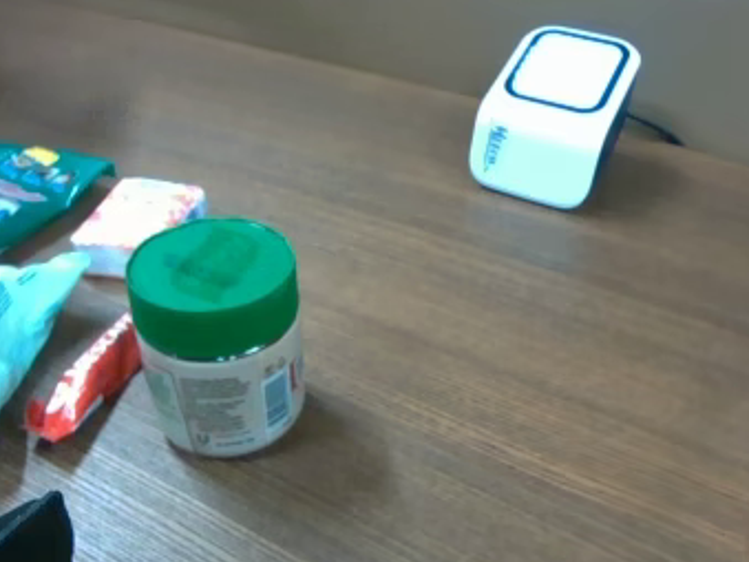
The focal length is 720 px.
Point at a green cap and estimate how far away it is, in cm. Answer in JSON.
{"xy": [211, 273], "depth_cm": 27.4}
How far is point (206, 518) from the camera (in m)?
0.283
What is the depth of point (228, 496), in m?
0.292
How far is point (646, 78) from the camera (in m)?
0.589
